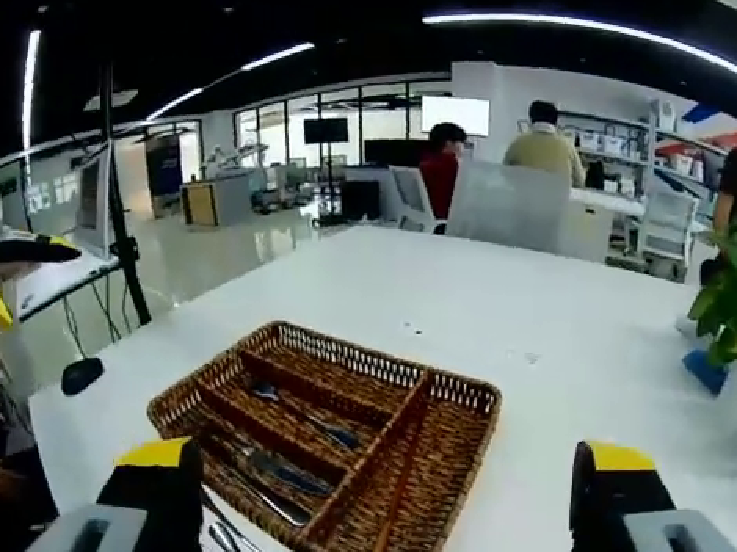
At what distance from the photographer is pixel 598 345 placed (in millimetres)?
499

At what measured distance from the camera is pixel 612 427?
1.041 ft

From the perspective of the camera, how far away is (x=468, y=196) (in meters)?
1.225

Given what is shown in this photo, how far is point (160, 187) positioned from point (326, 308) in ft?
21.542

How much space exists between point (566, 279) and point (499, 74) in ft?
15.775

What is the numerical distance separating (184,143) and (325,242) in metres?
6.380

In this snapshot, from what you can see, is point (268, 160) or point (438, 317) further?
point (268, 160)

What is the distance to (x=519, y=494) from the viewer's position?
0.258 m

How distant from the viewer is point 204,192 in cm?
463.0

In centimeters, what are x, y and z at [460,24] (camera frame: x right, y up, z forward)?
(110.0, 320.9, 317.3)

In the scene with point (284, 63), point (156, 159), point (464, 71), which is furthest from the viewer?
point (156, 159)

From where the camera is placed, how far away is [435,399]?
0.393 meters

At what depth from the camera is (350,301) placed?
686 mm

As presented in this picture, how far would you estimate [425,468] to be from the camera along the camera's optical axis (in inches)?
11.82

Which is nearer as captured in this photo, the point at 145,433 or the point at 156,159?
the point at 145,433

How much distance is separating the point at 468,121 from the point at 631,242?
1.830 meters

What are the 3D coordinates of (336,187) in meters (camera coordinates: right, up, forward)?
(-0.521, 1.434, 5.211)

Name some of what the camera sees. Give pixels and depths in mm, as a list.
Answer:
- wicker tray (333, 443): 335 mm
